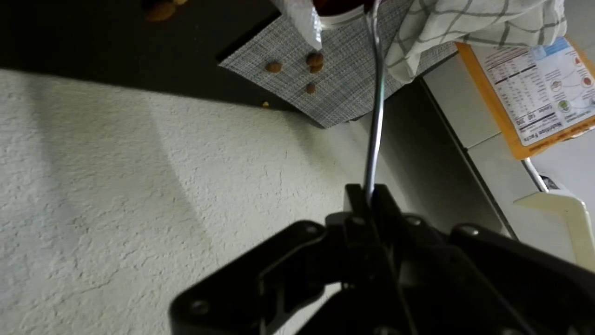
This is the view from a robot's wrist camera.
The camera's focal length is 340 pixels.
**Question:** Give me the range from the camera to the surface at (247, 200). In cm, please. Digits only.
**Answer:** 34

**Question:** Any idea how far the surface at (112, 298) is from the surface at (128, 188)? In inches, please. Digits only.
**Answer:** 3

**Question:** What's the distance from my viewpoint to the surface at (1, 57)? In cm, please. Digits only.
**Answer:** 22

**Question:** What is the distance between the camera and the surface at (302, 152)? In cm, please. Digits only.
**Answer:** 47

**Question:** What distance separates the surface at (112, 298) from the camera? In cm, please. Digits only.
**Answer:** 21

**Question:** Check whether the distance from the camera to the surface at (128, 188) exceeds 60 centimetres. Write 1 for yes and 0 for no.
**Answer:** 0

